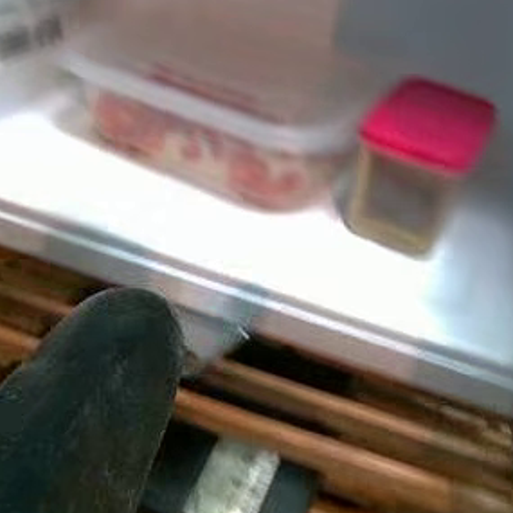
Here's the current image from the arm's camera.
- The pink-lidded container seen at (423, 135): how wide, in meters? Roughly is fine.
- 0.06 m
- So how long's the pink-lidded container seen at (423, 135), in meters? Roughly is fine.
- 0.10 m
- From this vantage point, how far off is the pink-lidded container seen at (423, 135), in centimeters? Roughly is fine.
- 38 cm
